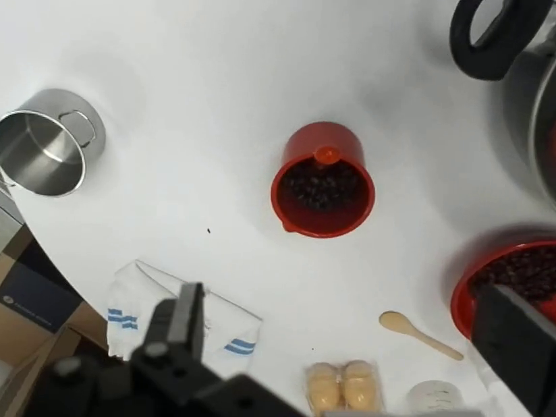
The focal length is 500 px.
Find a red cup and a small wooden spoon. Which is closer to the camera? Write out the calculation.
Red cup: at (325, 144), depth ≈ 42.4 cm
Small wooden spoon: at (394, 321), depth ≈ 63.9 cm
Compare the depths: 42.4 < 63.9
Closer to the camera: red cup
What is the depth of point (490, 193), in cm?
51.1
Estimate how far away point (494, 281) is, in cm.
56.9
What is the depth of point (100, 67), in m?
0.488
